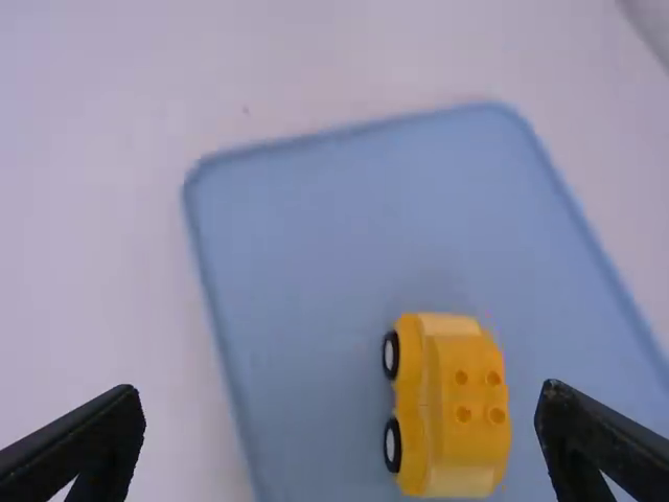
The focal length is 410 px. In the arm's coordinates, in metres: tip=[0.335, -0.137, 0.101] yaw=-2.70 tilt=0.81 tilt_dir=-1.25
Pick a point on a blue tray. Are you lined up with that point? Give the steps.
Blue tray: at (314, 261)
Spot straight below the gripper: (307, 405)
Gap right in the image ~ 0.003 m
Gap up in the image ~ 0.084 m
Image right, in the arm's axes = (cos(yaw), sin(yaw)) = (cos(-2.70), sin(-2.70)) = (-0.904, -0.427)
Image up, in the arm's axes = (-sin(yaw), cos(yaw)) = (0.427, -0.904)
Move = gap right * image right + gap up * image up = 0.003 * (-0.904, -0.427) + 0.084 * (0.427, -0.904) = (0.033, -0.077) m
New position = tip + move = (0.335, -0.137) + (0.033, -0.077) = (0.368, -0.214) m
Length of the move = sqrt(0.033**2 + (-0.077)**2) = 0.084 m
Lined up (within 0.02 m)? 0.084 >= 0.02, so no
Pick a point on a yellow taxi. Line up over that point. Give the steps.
Yellow taxi: at (455, 417)
Spot straight below the gripper: (307, 405)
Gap right in the image ~ 0.060 m
Gap up in the image ~ -0.005 m
Image right, in the arm's axes = (cos(yaw), sin(yaw)) = (cos(-2.70), sin(-2.70)) = (-0.904, -0.427)
Image up, in the arm's axes = (-sin(yaw), cos(yaw)) = (0.427, -0.904)
Move = gap right * image right + gap up * image up = 0.060 * (-0.904, -0.427) + (-0.005) * (0.427, -0.904) = (-0.056, -0.021) m
New position = tip + move = (0.335, -0.137) + (-0.056, -0.021) = (0.279, -0.158) m
Length of the move = sqrt((-0.056)**2 + (-0.021)**2) = 0.060 m
Lined up already (within 0.02 m)? 0.060 >= 0.02, so no
